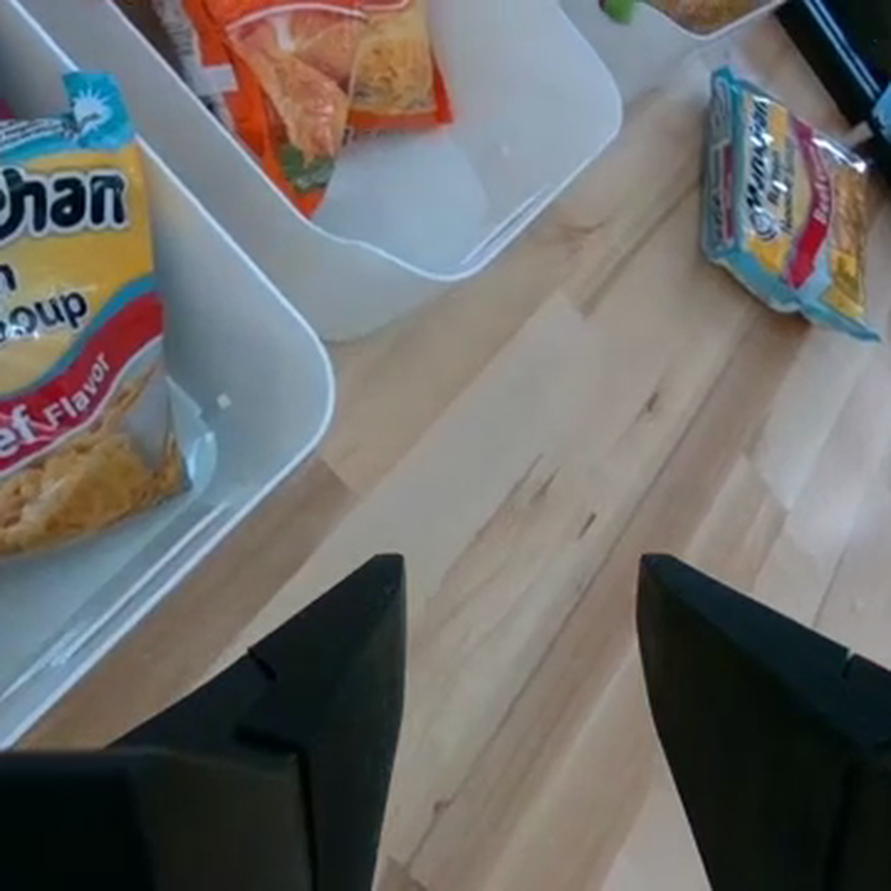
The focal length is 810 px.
In the wrist view, how should the gripper be shifted to sit in line with the yellow-blue Maruchan beef packet at column 783, row 176? Give it in centimeters.
Right by 17.8 cm, up by 4.8 cm
How far past the fingertips, in the pointing direction, is the yellow-blue Maruchan beef packet at column 783, row 176? Give it in centimeters.
38.1 cm
